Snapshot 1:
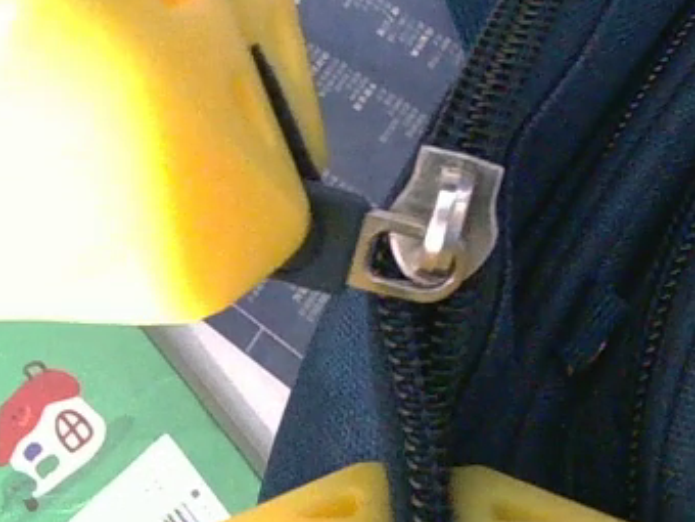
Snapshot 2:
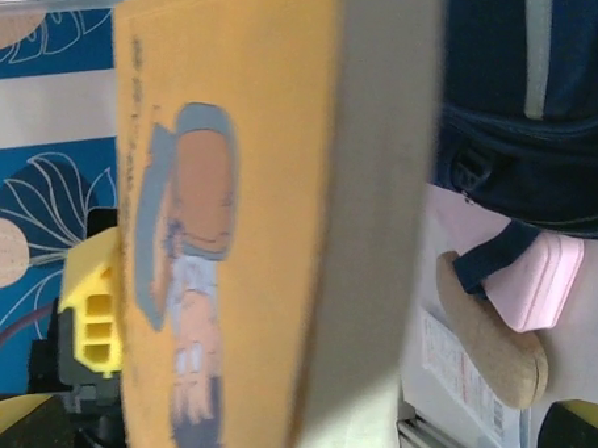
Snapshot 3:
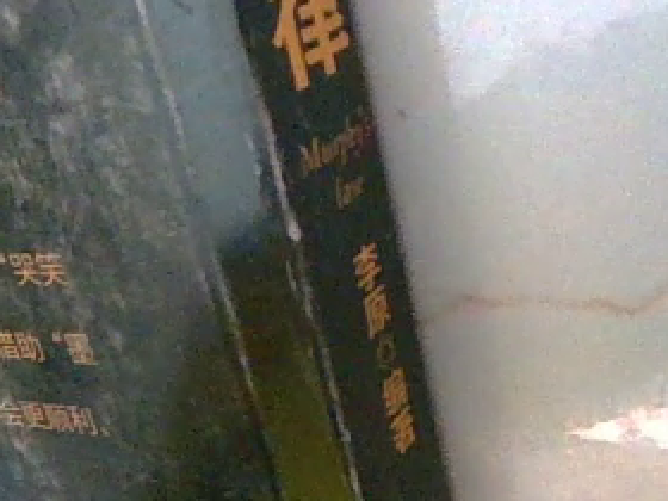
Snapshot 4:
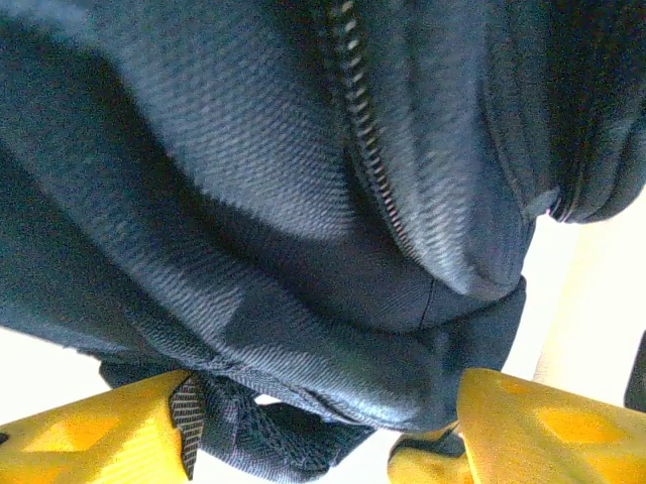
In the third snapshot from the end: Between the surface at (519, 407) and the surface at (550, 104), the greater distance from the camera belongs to the surface at (519, 407).
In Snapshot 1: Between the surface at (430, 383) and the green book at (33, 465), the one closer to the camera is the surface at (430, 383).
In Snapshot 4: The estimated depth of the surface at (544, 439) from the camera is 0.06 m.
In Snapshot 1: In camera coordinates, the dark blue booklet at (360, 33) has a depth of 0.27 m.
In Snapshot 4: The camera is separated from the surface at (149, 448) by 0.07 m.
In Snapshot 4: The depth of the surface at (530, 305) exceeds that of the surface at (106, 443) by 0.44 m.
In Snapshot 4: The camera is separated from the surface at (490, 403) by 0.08 m.
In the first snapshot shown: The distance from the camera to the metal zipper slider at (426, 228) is 0.08 m.
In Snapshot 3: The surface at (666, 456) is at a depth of 0.07 m.
